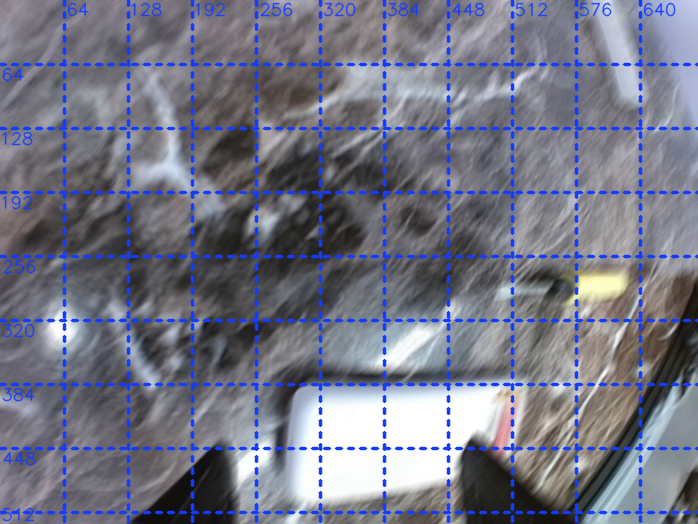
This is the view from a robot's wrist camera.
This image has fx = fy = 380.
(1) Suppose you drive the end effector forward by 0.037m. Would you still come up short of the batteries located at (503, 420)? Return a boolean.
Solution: true
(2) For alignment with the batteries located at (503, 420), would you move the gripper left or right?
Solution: right
